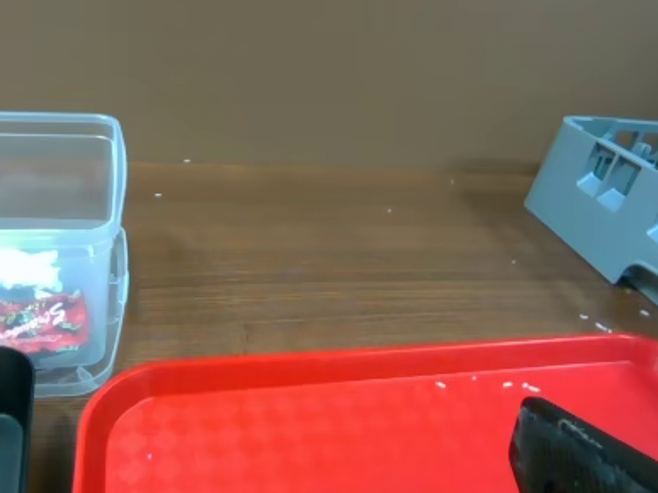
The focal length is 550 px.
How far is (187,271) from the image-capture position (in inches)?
16.77

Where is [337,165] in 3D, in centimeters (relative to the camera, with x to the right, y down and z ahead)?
(0.8, -9.5, 65.5)

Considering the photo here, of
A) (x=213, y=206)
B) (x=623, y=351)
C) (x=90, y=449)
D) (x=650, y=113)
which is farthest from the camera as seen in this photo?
(x=650, y=113)

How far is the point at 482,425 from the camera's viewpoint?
340mm

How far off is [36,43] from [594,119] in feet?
1.870

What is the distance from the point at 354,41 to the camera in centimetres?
58.9

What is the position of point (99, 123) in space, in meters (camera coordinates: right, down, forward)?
(-0.167, -0.090, 0.381)

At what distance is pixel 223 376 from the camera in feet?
1.056

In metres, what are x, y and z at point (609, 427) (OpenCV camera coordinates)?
(0.166, 0.109, 0.361)

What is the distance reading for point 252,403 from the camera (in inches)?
12.53

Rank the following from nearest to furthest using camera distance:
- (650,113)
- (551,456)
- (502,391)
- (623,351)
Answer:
(551,456) < (502,391) < (623,351) < (650,113)

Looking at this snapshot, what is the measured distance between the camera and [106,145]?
1.280ft

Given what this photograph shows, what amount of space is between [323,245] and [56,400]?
265 mm

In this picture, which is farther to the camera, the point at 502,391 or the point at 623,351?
the point at 623,351

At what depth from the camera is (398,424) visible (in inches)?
12.95

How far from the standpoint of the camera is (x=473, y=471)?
1.020ft

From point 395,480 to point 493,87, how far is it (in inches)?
19.71

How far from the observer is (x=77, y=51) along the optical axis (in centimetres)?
51.4

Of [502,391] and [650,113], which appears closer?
[502,391]

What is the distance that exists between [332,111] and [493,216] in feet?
0.676

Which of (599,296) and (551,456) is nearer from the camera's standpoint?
(551,456)

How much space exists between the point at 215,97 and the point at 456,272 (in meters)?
0.304

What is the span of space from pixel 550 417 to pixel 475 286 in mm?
398
